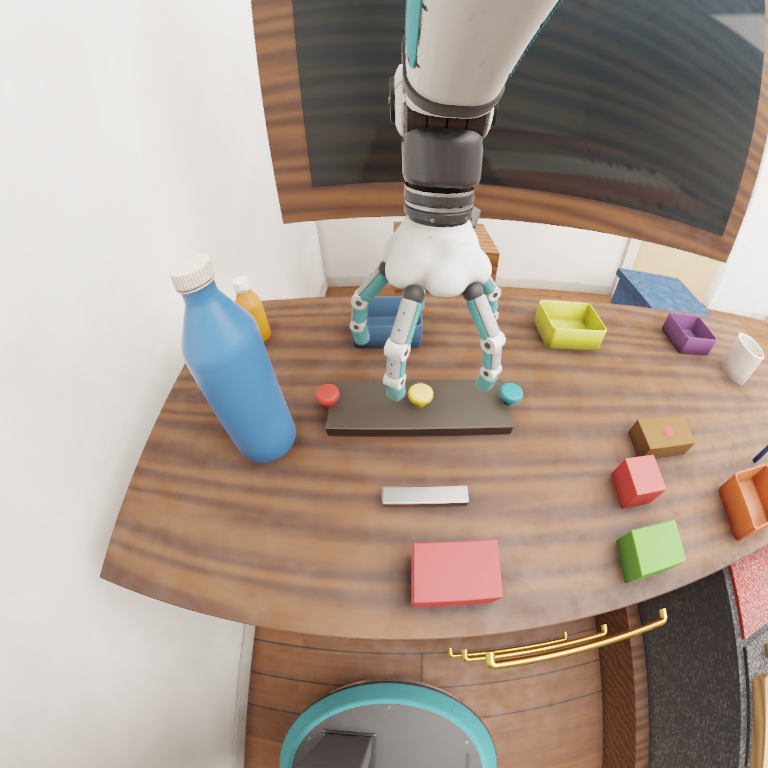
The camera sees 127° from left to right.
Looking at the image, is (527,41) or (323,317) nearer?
(527,41)

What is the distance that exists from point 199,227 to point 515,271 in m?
2.07

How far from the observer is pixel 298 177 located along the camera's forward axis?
0.53 meters

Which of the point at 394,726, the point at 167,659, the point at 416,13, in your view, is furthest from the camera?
the point at 394,726

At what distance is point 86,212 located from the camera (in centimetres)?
38.3

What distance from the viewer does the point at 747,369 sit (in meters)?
0.46

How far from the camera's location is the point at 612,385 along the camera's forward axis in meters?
0.52

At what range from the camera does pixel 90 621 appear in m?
0.34

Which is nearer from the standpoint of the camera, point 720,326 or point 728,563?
point 728,563

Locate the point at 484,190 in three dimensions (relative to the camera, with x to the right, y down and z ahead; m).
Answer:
(0.182, -0.351, 0.543)

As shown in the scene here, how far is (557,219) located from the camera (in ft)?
1.86

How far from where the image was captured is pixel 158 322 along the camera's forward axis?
0.64 metres

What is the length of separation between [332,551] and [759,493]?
2.340 ft

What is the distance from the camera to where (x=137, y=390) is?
57.5 cm

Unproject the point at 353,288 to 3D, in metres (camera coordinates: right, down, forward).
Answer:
(-0.213, -0.668, 2.356)

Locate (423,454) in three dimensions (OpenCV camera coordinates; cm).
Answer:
(5.3, 9.4, 45.3)

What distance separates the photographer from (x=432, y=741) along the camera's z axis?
54.0 centimetres

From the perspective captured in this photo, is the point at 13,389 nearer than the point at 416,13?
No

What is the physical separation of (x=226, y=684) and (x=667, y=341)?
1520 mm

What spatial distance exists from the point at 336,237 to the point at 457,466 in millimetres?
2014

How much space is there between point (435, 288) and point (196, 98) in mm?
930

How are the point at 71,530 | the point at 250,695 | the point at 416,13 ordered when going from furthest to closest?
the point at 250,695, the point at 71,530, the point at 416,13

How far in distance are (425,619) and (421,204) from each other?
0.40 m
